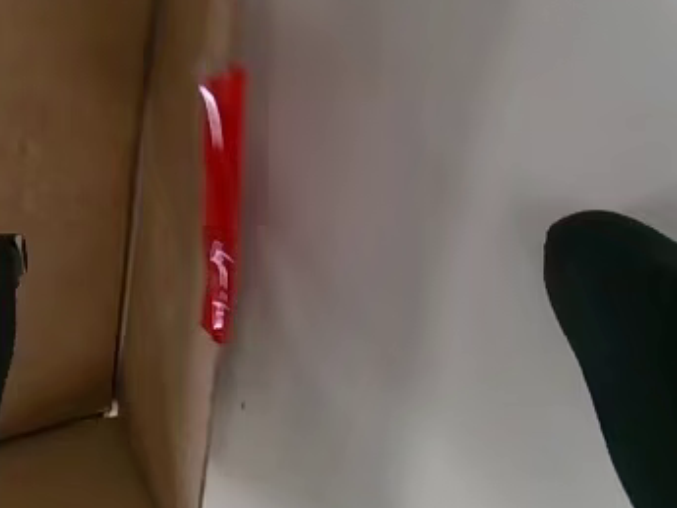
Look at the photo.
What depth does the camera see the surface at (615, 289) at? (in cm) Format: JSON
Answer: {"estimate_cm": 8.8}
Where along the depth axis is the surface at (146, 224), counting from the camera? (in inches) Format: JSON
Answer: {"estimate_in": 6.9}
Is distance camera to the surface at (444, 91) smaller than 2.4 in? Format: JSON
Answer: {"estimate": false}
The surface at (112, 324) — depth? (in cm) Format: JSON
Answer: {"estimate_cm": 18.7}
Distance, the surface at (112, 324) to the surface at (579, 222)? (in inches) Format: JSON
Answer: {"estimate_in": 5.0}
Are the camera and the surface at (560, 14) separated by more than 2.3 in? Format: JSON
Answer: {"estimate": true}
